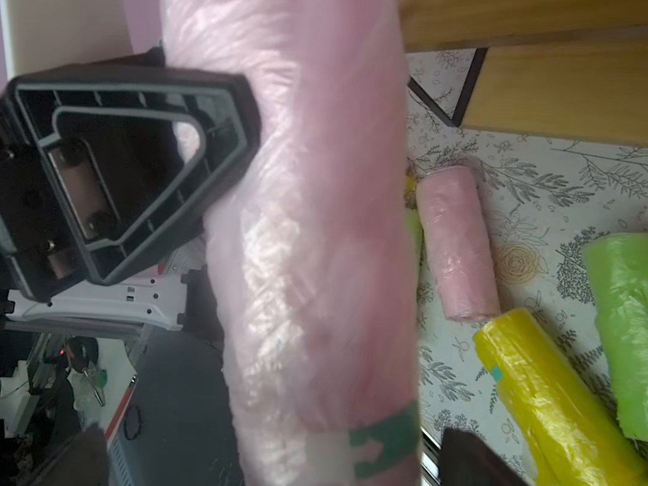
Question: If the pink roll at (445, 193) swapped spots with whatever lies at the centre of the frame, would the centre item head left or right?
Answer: right

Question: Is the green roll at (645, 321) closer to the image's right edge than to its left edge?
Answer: yes

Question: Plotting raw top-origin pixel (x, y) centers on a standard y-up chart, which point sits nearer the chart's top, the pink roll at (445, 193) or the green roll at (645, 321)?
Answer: the green roll

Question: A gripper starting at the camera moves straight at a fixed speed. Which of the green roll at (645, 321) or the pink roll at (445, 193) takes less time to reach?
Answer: the green roll

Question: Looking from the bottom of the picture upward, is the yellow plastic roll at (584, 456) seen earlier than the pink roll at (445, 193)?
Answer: yes

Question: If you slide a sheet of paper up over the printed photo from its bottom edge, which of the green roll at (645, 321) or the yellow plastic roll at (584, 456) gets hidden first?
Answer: the yellow plastic roll

